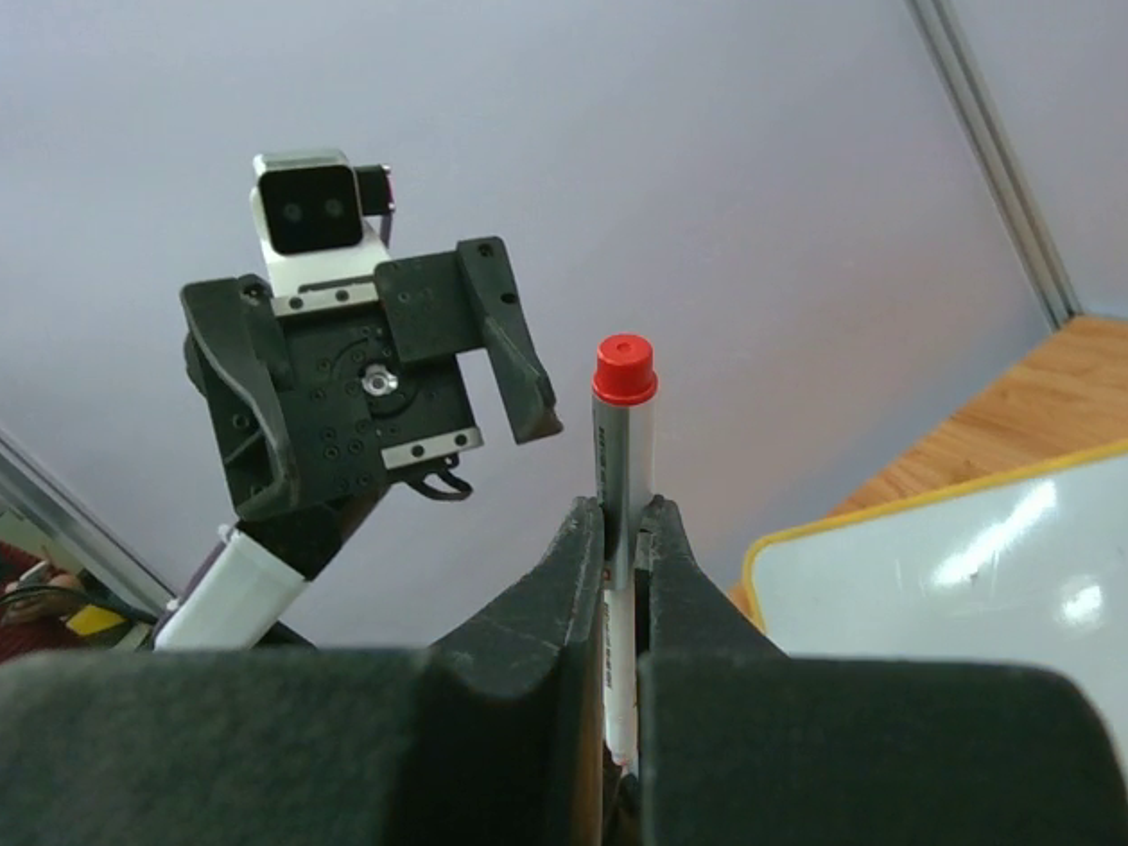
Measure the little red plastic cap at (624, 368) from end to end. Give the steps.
True size ≈ 1.1 cm
Endpoints: (624, 334), (624, 405)
Size in pixels = 405 − 334 = 71 px
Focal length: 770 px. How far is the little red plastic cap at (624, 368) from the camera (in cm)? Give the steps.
Distance from the camera = focal length × true size / size in pixels = 770 × 1.1 / 71 = 11.9 cm
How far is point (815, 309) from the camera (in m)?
0.91
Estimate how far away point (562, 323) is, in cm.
83.1
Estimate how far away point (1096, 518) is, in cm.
38.3
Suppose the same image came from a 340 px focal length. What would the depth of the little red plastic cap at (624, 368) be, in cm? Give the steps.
Distance from the camera = focal length × true size / size in pixels = 340 × 1.1 / 71 = 5.3 cm
